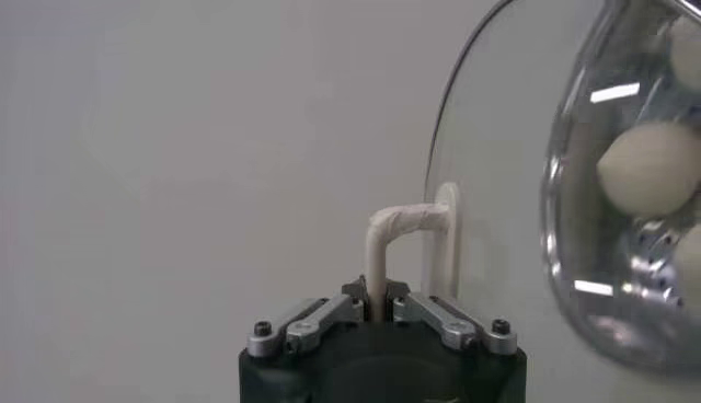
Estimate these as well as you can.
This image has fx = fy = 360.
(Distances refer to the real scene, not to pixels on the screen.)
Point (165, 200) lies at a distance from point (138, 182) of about 5.2 cm.
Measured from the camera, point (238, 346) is 54.4 cm away.
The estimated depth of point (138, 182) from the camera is 55.1 cm.
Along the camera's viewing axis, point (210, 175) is 54.9 cm out.
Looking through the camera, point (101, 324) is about 54.8 cm away.
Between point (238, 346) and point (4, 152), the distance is 47.4 cm.
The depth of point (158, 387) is 54.6 cm.
